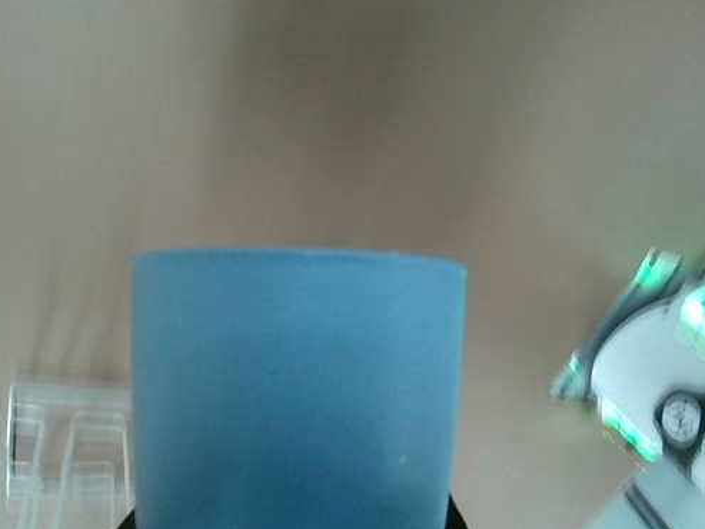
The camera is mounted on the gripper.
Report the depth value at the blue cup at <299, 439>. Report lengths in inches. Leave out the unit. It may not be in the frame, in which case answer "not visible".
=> 4.2
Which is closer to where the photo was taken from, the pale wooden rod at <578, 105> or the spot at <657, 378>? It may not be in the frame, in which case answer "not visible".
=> not visible
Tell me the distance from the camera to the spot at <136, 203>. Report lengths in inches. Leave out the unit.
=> 15.3
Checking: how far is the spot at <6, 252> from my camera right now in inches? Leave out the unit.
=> 15.0
